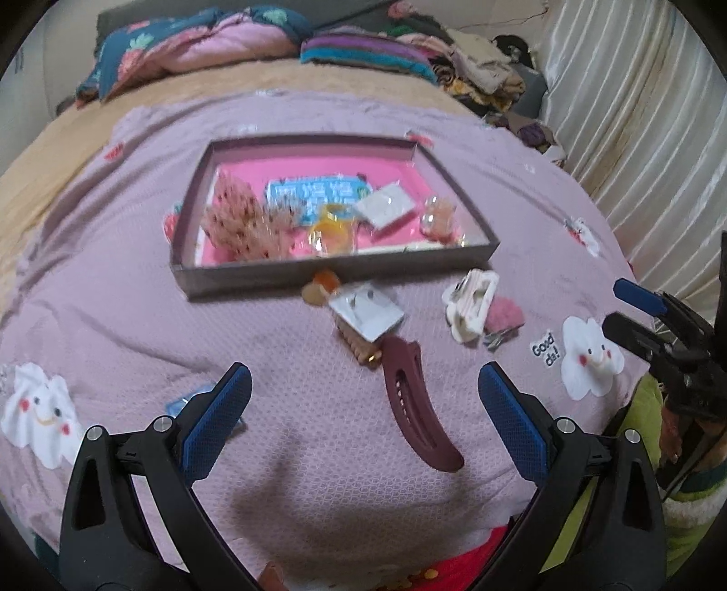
Input: What's the depth of the tan toothed hair comb located at (359, 348) in this frame?
Output: Somewhere near 19.9 cm.
Input: How far off is the fuzzy pink hair clip located at (501, 314) from whoever took this picture?
Output: Around 23.1 cm.
Input: Q: distance between the mauve quilted bedspread located at (136, 291) and the surface at (289, 225)?
Output: About 16.0 cm.
Input: Tell me the distance from the viewpoint to the mauve quilted bedspread located at (136, 291).
Output: Its depth is about 19.1 cm.
